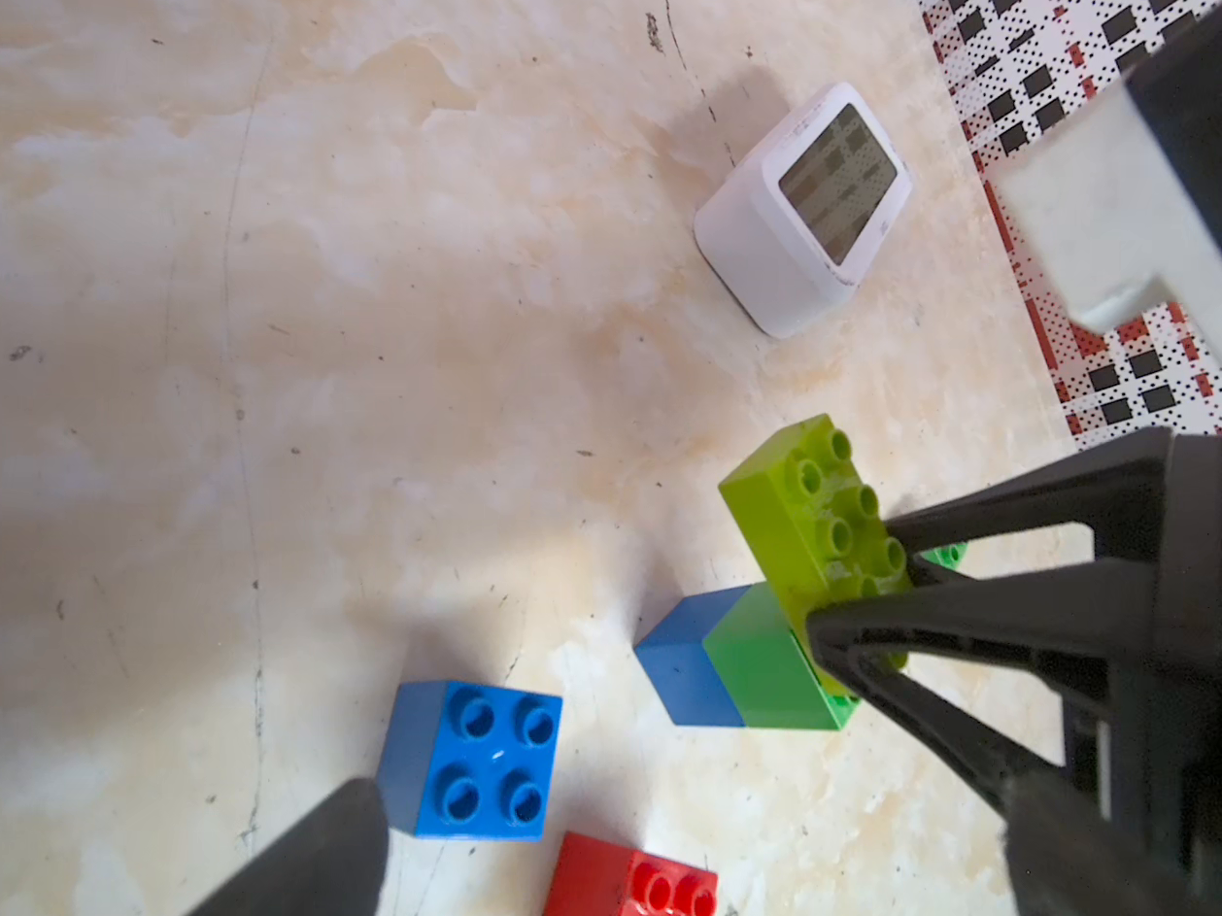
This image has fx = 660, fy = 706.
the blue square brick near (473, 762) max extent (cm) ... 4.5
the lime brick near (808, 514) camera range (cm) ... 16.3
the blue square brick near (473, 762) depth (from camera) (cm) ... 15.5
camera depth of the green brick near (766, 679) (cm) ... 19.6
